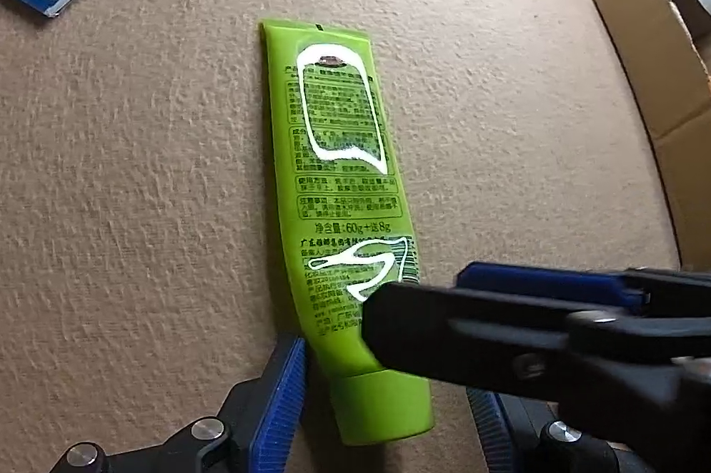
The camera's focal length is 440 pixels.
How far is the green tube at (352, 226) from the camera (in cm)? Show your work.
Real size ≈ 4.0 cm
Edges: (281, 239), (410, 217)
Apparent size = √((410 − 281)² + (239 − 217)²) = 131 px
Distance from the camera = focal length × real size ÷ apparent size = 440 × 4.0 ÷ 131 = 13.4 cm
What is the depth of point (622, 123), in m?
0.254
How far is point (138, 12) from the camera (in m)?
0.131
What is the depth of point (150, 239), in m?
0.115
